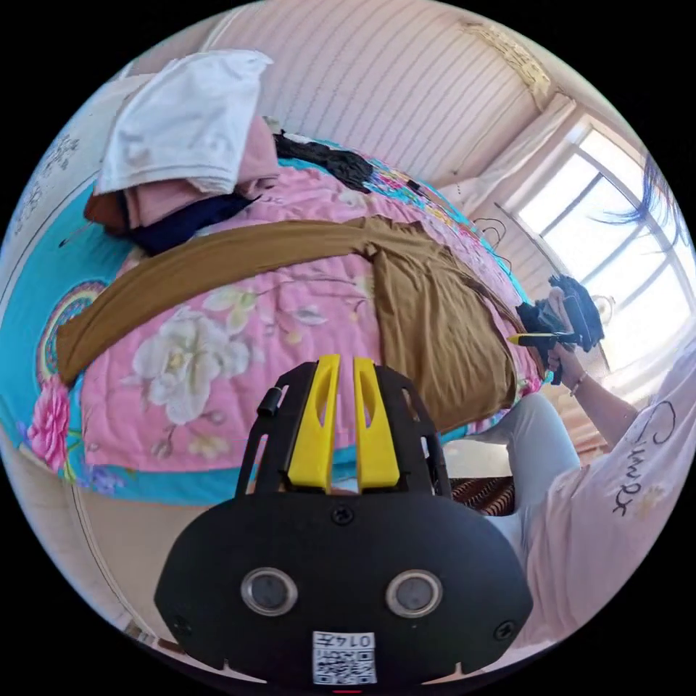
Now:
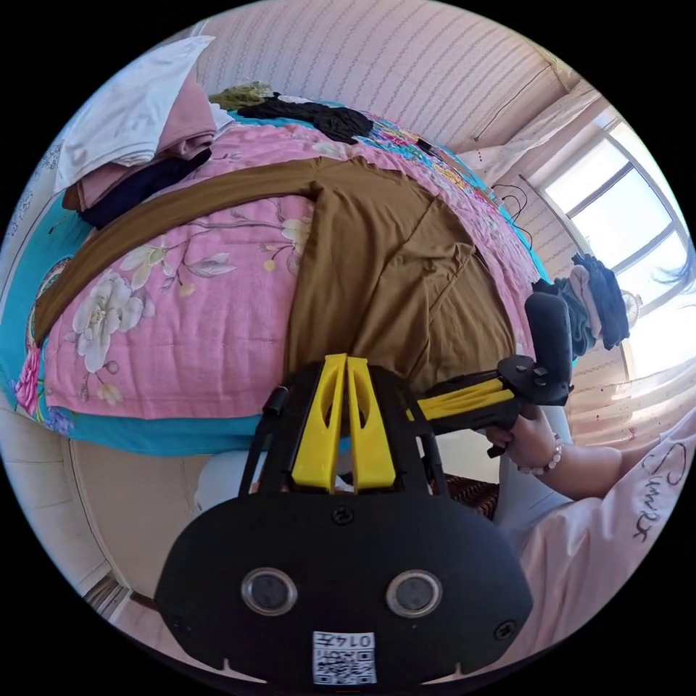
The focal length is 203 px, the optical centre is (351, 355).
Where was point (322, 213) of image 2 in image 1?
[384, 273]
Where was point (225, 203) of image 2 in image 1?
[304, 257]
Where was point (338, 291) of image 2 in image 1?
[405, 338]
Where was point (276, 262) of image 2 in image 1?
[358, 315]
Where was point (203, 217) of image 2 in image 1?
[285, 267]
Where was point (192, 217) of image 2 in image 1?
[276, 265]
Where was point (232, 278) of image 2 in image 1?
[331, 328]
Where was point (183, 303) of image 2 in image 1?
[294, 350]
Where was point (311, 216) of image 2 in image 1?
[371, 273]
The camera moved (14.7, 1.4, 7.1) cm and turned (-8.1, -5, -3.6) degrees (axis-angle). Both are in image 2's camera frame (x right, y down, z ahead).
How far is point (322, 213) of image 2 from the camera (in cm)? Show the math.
In image 1: (384, 273)
Lens distortion: too large to triangulate
Estimated depth ≈ 27.2 cm
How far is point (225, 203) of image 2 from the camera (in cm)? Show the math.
In image 1: (304, 257)
Lens distortion: too large to triangulate
Estimated depth ≈ 22.7 cm
